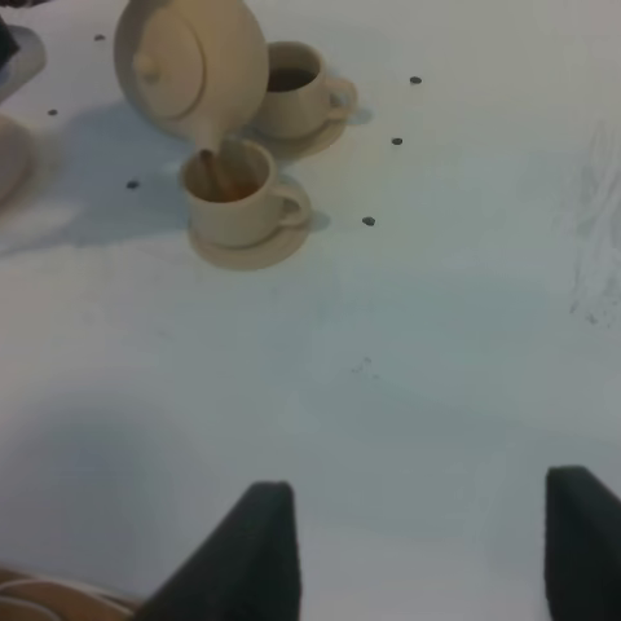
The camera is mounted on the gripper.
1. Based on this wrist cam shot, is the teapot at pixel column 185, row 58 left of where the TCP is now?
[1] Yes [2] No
[1]
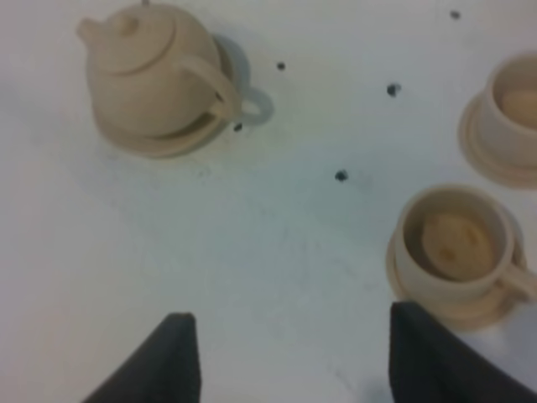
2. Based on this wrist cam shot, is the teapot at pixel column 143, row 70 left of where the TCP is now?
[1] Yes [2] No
[1]
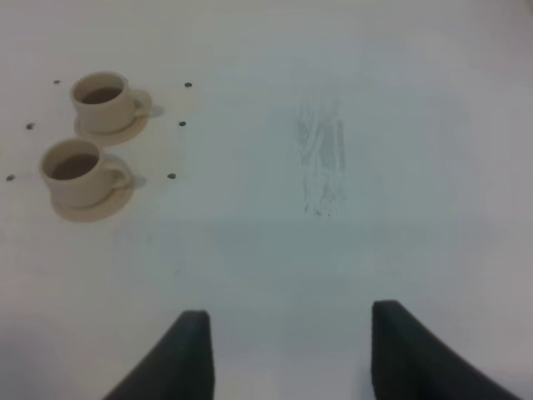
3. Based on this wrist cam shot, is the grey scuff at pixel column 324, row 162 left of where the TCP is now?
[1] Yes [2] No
[2]
